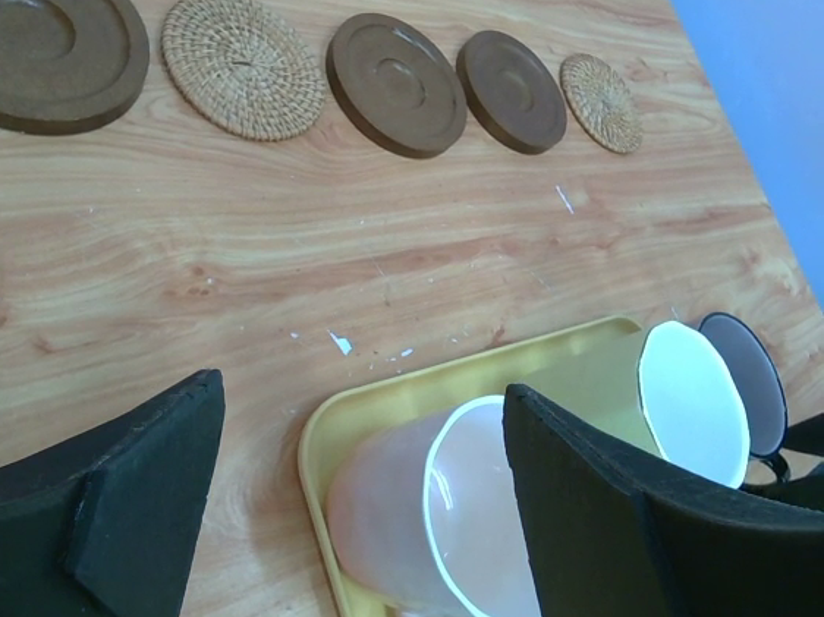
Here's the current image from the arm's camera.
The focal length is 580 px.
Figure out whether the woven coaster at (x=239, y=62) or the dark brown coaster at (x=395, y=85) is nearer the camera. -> woven coaster
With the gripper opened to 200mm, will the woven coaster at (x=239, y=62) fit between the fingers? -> Yes
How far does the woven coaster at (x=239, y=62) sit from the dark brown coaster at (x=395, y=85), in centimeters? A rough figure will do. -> 11
